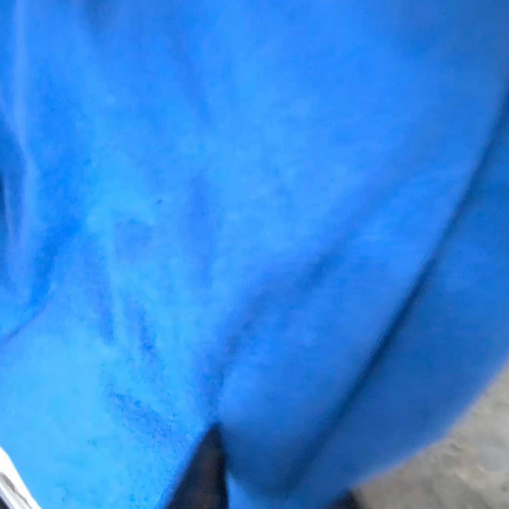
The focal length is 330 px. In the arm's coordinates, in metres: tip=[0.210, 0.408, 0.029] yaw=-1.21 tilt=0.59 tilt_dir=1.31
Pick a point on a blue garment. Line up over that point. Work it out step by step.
Blue garment: at (234, 183)
Spot straight below the gripper: (251, 449)
Error right in the picture ≈ 0.001 m
Error up in the picture ≈ 0.069 m
Picture right, in the arm's axes = (cos(yaw), sin(yaw)) = (cos(-1.21), sin(-1.21)) = (0.353, -0.936)
Picture up, in the arm's axes = (-sin(yaw), cos(yaw)) = (0.936, 0.353)
Move = error right × picture right + error up × picture up = 0.001 × (0.353, -0.936) + 0.069 × (0.936, 0.353) = (0.065, 0.023) m
Target = tip + move = (0.210, 0.408) + (0.065, 0.023) = (0.275, 0.431) m
Length of the move = √(0.065² + 0.023²) = 0.069 m
Lined up before the move (within 0.02 m)? 0.069 ≥ 0.02, so no
